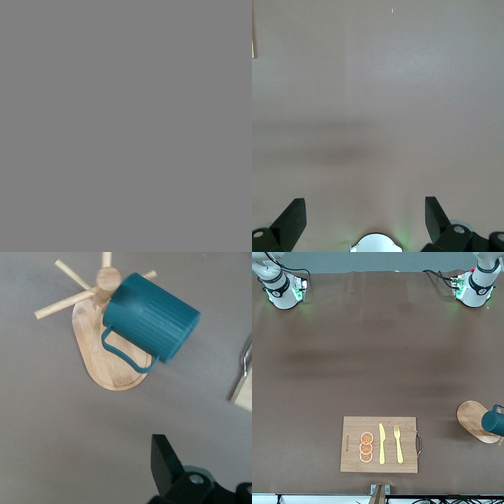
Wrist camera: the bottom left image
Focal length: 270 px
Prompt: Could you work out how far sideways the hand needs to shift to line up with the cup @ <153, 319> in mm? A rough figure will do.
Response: About 85 mm right.

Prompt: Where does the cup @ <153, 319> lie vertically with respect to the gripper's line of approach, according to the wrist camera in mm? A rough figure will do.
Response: 84 mm up in the wrist view.

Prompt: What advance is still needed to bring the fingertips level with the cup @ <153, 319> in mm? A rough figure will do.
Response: Approx. 154 mm.

